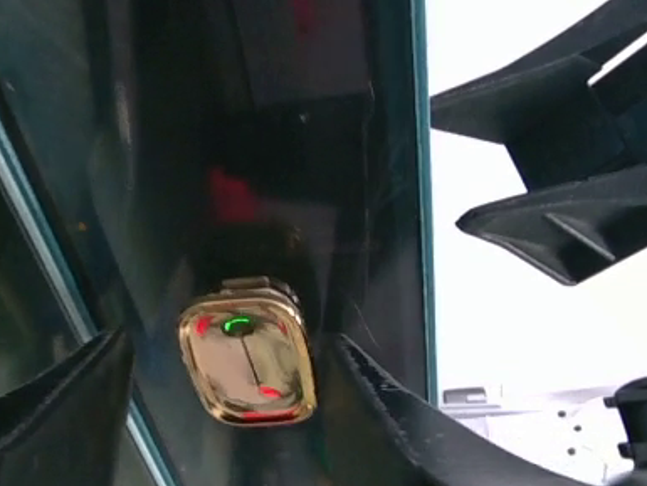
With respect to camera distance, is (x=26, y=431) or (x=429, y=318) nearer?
(x=26, y=431)

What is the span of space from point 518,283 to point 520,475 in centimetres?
79.9

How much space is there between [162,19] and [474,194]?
2.347 ft

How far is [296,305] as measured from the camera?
0.452 ft

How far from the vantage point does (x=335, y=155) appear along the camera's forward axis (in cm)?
11.9

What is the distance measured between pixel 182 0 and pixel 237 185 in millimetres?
35

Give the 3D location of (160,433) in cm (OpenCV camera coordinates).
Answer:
(-4.4, 5.1, 17.2)

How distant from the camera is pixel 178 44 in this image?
10.8cm

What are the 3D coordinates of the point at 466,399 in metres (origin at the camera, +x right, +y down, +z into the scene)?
(0.197, 0.219, 0.937)

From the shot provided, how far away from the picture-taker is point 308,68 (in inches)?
4.30

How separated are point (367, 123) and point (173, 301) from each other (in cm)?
5.9

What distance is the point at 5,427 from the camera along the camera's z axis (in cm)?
8.2

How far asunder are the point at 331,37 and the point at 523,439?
1.865ft

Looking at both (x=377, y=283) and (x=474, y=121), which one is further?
(x=474, y=121)

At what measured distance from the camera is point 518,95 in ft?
1.047

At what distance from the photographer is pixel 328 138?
11.7 centimetres

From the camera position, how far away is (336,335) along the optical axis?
13.9 cm

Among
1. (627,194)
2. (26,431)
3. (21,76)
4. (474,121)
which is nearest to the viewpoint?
(26,431)

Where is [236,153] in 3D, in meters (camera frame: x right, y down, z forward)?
(-0.016, -0.016, 0.120)

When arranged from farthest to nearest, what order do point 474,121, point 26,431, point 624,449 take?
1. point 624,449
2. point 474,121
3. point 26,431

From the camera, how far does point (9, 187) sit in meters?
0.127

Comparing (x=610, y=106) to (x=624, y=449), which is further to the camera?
(x=624, y=449)

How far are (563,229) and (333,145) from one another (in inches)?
8.03
